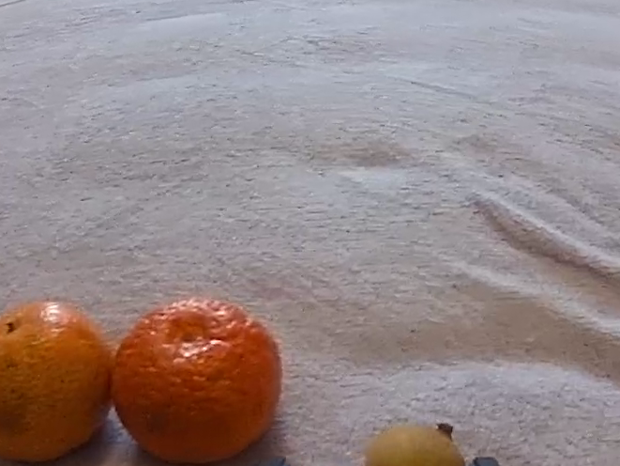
If the wrist camera were rolled a half turn about its viewing axis before the shot, which side of the small brownish-yellow fruit near (415, 464) would the orange near (195, 371) appear on, right or left?
right
Suppose a toss meant for the small brownish-yellow fruit near (415, 464) hit the orange near (195, 371) instead. Did it go wide to the left or right of the target, as seen by the camera?
left
Printing this photo line by line beginning at the top, would the orange near (195, 371) start printing later than the small brownish-yellow fruit near (415, 464)?
no
